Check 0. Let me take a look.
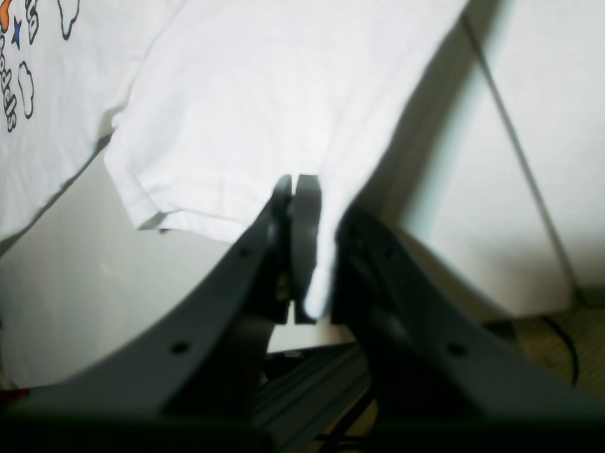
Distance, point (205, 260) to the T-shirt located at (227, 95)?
Looks like 7.9 cm.
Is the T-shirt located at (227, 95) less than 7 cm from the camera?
no
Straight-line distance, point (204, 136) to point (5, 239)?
~36.6 cm
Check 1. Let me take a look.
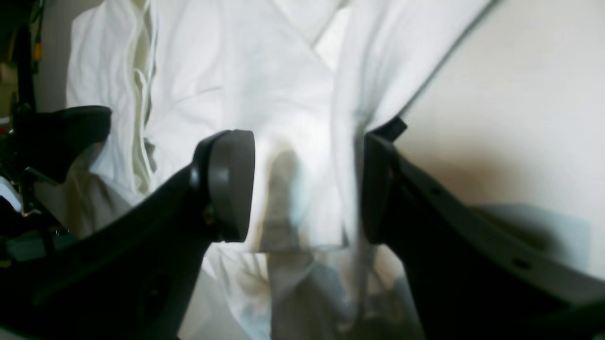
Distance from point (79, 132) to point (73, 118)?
I get 1.5 cm.
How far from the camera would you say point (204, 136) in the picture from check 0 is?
About 16.5 cm from the camera.
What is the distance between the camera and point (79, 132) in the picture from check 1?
About 28.9 cm.
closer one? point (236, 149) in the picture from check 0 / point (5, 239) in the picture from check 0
It's point (236, 149) in the picture from check 0.
